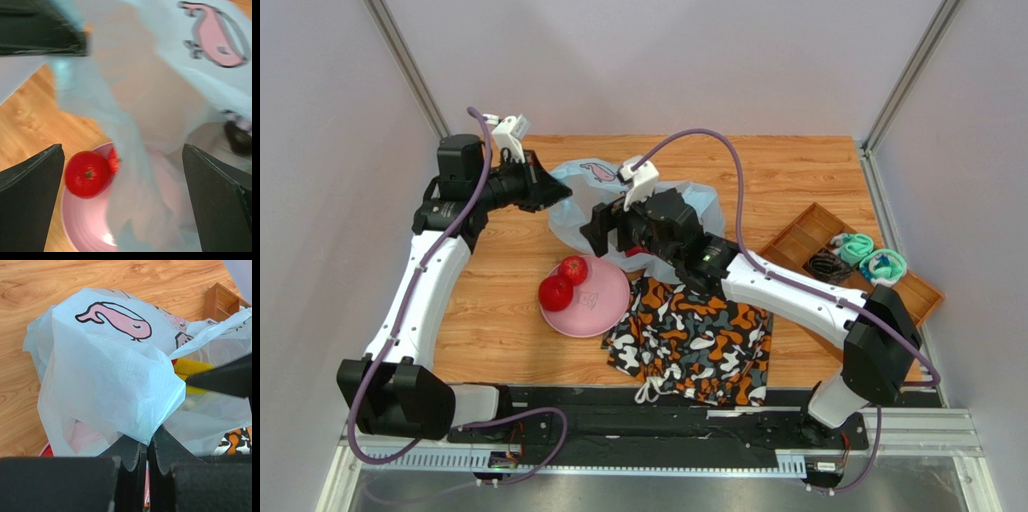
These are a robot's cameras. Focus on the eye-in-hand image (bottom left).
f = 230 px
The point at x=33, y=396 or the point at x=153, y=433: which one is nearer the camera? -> The point at x=153, y=433.
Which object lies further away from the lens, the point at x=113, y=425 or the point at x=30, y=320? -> The point at x=30, y=320.
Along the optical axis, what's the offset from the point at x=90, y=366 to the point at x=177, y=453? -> -51 mm.
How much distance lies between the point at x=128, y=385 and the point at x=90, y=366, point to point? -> 30 mm.
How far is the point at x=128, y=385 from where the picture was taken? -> 116 mm.
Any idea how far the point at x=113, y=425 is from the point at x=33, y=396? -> 323 mm.
